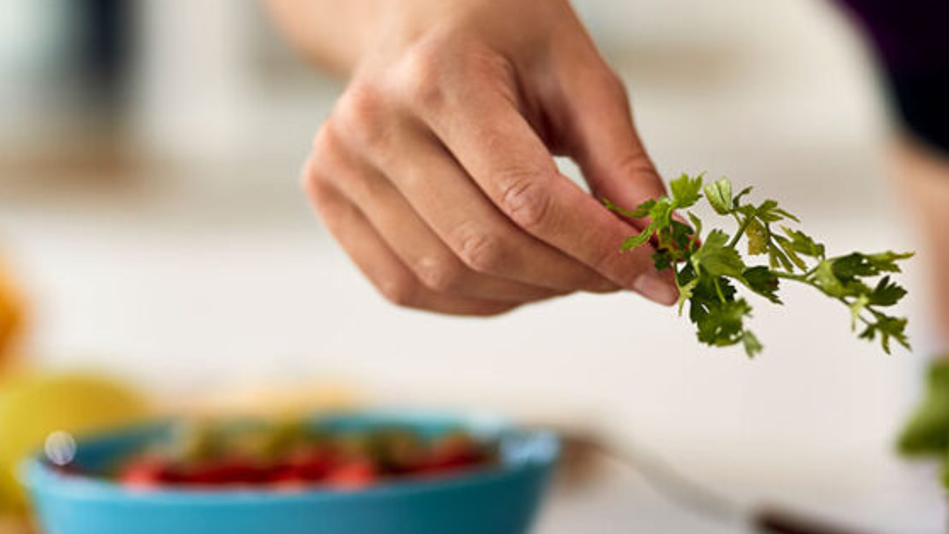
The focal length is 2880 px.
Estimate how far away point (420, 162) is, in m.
0.900
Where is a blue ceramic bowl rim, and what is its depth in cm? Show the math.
Position in the image: (237, 499)
Endpoints: (22, 483), (556, 446)
Size in the image = sqrt((556 - 22)^2 + (483 - 446)^2) = 535 px
True size: about 20.3 cm
Depth = focal length * true size / size in the image = 2880 * 20.3 / 535 = 109.3 cm
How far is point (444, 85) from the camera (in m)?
0.889
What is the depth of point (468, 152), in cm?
88.4
